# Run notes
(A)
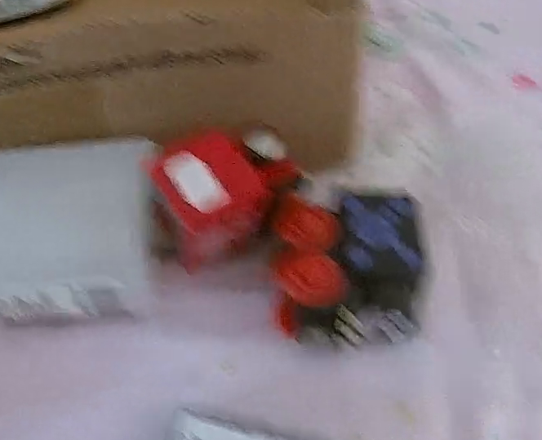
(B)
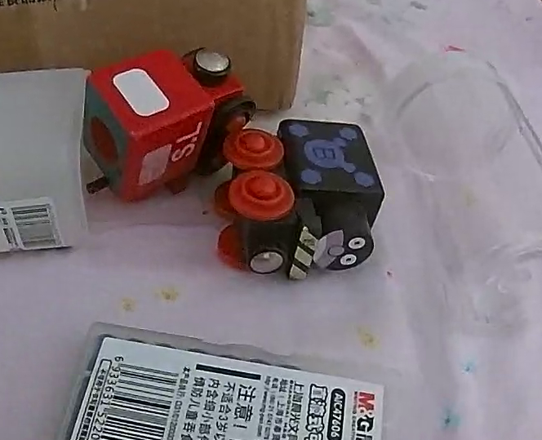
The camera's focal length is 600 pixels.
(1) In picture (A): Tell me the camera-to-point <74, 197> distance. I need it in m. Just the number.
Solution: 0.196
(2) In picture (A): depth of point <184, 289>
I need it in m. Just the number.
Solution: 0.217
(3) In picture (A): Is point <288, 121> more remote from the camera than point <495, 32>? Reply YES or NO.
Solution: NO
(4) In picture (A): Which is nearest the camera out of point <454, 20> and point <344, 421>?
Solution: point <344, 421>
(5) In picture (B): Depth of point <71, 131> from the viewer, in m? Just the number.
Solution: 0.170
